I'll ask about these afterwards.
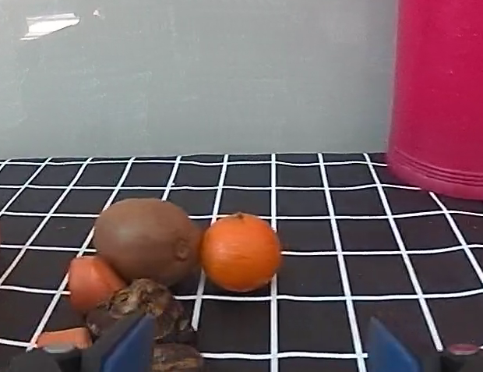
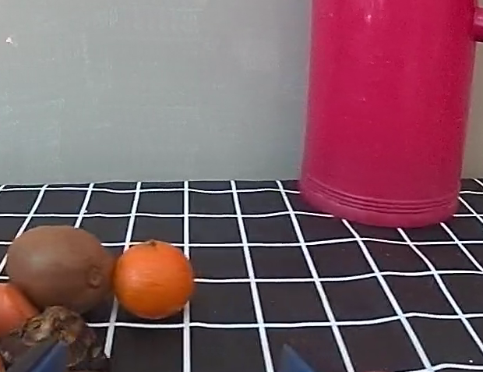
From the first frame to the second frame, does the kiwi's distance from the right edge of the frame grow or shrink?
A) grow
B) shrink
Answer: A)
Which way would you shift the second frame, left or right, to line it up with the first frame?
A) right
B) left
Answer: A)
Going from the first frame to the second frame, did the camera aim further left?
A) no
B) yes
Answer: A)
